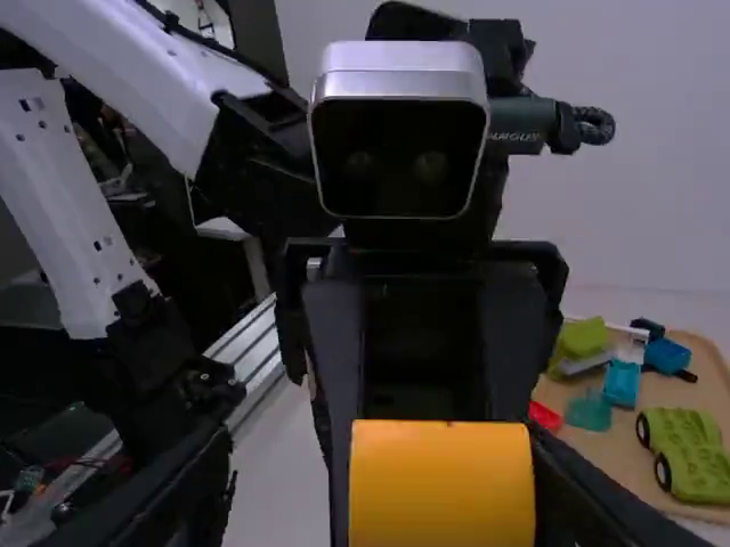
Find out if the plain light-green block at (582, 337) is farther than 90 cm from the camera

Nope.

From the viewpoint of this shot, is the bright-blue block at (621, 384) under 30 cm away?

Nope.

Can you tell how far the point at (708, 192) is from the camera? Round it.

Close to 59 cm.

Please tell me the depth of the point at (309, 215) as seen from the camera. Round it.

22 cm from the camera.

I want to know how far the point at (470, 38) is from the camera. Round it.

Around 11 cm.

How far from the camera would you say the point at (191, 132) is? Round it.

23 cm.

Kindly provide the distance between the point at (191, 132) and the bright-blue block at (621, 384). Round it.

That's roughly 47 cm.

